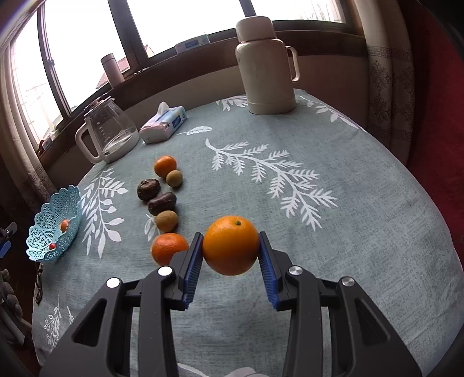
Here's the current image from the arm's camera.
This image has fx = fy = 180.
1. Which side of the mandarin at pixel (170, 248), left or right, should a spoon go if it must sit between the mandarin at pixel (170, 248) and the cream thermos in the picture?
Right
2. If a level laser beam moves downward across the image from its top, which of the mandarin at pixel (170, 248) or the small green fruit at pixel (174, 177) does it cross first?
The small green fruit
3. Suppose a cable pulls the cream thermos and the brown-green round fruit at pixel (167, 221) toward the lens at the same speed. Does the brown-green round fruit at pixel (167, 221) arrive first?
Yes
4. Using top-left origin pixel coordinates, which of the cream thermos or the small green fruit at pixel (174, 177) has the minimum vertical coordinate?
The cream thermos
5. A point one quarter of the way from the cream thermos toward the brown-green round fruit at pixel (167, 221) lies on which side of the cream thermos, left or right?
Left
